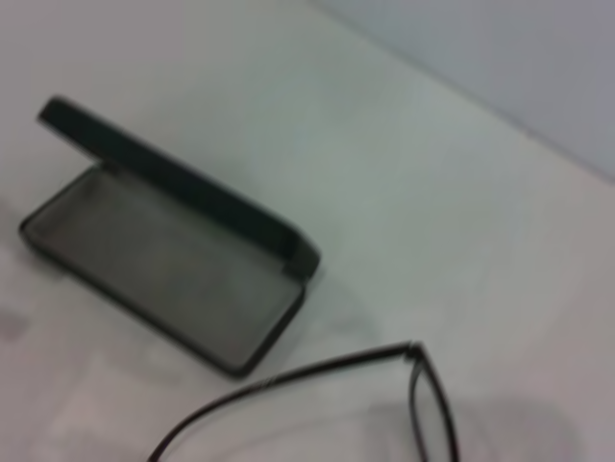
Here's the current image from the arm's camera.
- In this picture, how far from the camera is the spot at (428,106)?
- 42.0 cm
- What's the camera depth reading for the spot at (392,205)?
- 37.1 cm
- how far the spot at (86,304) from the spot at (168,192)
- 9.3 cm
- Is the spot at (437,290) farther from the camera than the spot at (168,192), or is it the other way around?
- the spot at (437,290)
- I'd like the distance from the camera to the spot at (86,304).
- 31.3 cm
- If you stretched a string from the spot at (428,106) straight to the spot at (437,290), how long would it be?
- 14.8 cm
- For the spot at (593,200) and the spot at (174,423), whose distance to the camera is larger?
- the spot at (593,200)
